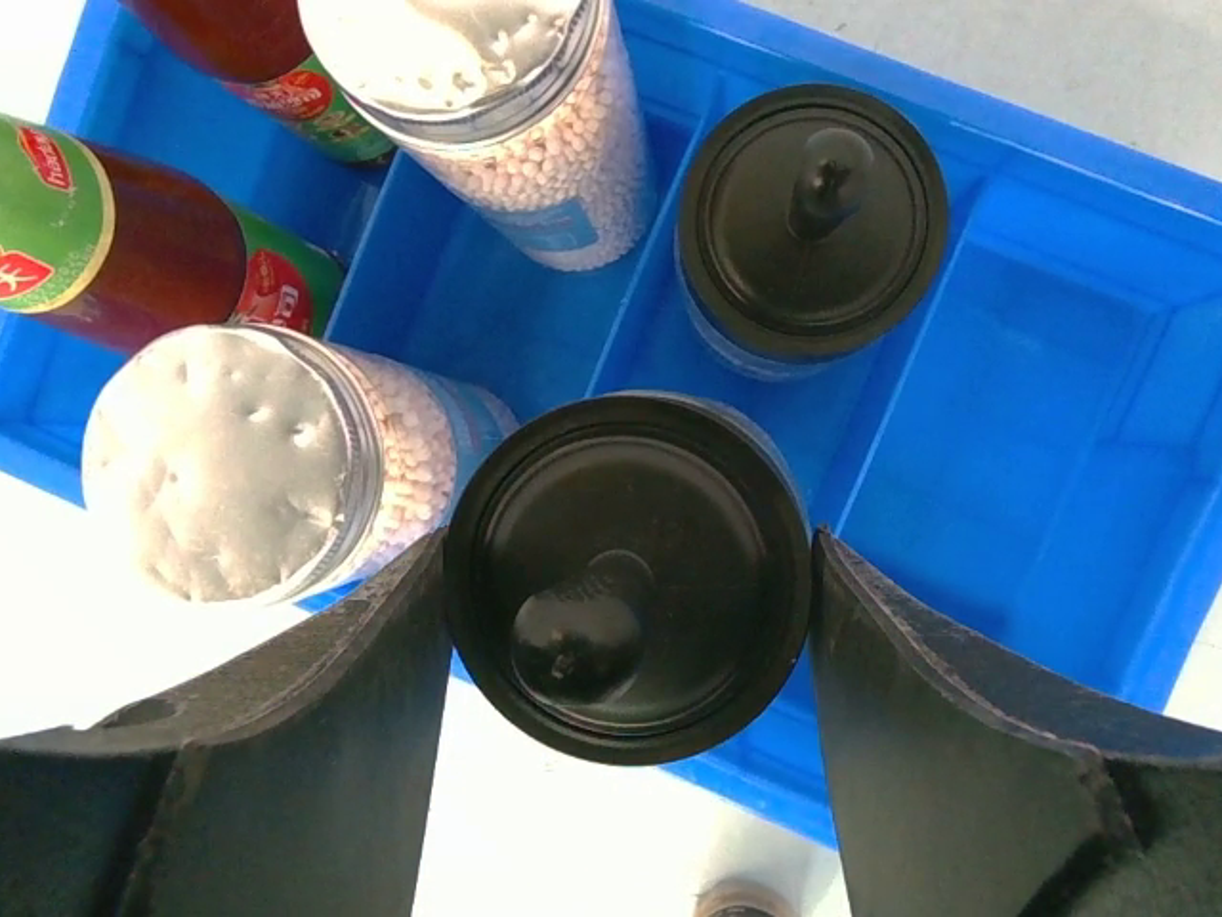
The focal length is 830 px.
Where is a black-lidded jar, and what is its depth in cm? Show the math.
Location: (810, 243)
Edges: (686, 285), (934, 161)
Apparent size = sqrt((934 - 686)^2 + (285 - 161)^2) = 277 px
Actual size ≈ 6.1 cm
Distance = focal length * actual size / apparent size = 830 * 6.1 / 277 = 18.3 cm
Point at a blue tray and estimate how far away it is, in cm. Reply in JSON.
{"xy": [1035, 449], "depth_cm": 29.0}
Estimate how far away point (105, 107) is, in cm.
24.0
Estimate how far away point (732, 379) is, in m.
0.298
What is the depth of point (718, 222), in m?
0.190
